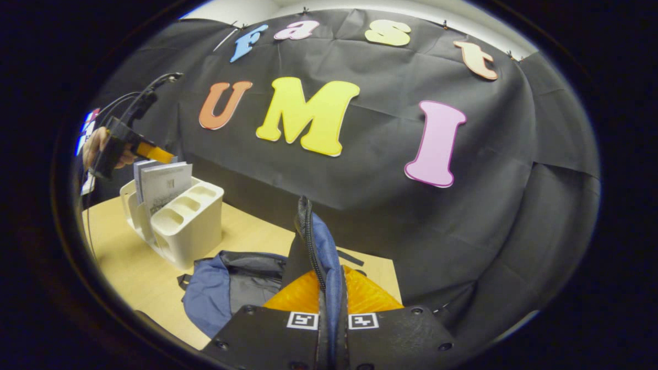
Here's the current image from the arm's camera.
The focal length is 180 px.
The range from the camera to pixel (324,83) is 23 inches.
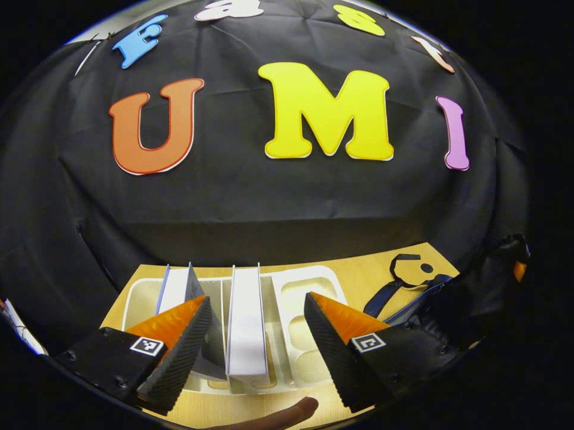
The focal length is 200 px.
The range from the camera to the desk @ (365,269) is 21 inches.
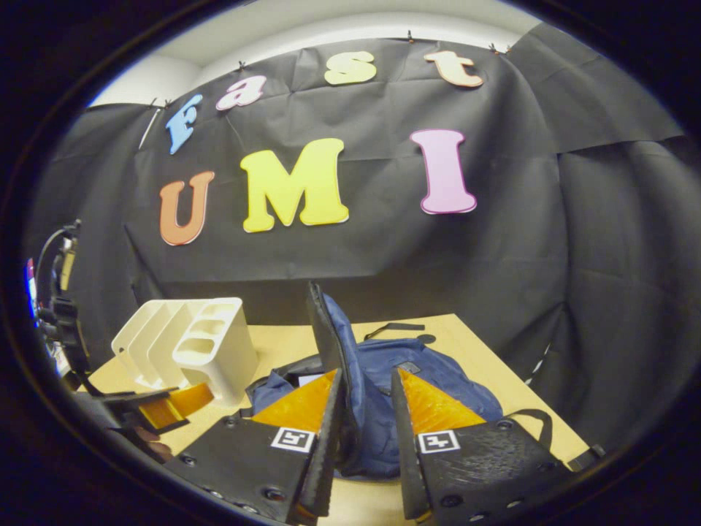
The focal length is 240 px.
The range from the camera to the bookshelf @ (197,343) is 15 inches.
